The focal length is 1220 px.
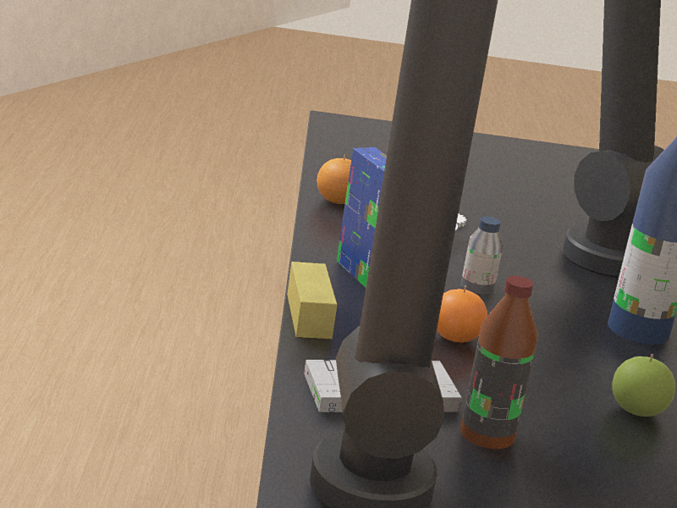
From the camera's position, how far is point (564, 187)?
2.267m

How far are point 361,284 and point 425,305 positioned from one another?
0.591 meters

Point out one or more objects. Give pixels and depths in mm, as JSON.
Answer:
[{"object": "bottle", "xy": [501, 369], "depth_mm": 1346}]

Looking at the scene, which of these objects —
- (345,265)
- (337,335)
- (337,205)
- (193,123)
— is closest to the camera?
(337,335)

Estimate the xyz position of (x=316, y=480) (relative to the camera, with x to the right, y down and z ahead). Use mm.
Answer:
(-22, 232, 1245)

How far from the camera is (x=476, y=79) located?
3.538ft

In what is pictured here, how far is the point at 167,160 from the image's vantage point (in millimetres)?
4122

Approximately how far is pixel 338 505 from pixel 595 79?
16.644 feet

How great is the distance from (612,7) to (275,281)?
169.2 centimetres

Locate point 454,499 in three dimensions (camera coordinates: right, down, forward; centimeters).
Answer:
(12.3, 25.9, 128.2)

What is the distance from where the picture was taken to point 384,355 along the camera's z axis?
1.178 metres

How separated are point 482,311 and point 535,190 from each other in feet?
2.235

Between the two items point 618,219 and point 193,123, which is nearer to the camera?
point 618,219

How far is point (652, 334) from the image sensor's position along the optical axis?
168.9 cm

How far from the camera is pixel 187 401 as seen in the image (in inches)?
106.76

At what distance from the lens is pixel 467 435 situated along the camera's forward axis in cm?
139.5

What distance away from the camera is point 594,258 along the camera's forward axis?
1.895 m
